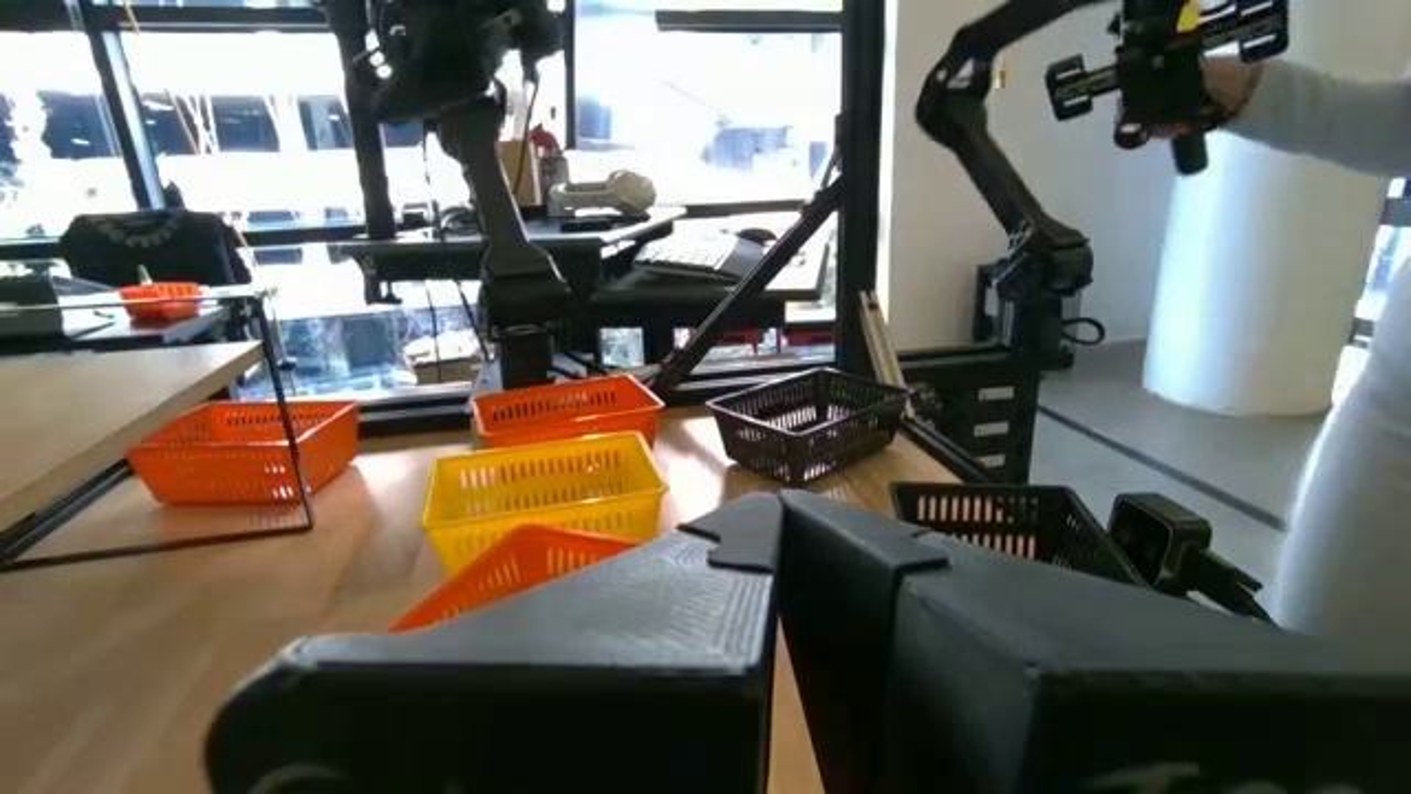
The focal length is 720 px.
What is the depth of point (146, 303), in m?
2.252
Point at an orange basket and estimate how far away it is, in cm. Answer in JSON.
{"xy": [212, 462], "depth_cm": 61.0}
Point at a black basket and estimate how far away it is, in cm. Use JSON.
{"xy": [810, 437], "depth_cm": 57.4}
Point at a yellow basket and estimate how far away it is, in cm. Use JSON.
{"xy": [580, 473], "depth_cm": 56.3}
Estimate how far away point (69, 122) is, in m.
2.744
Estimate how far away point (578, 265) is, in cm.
120.0
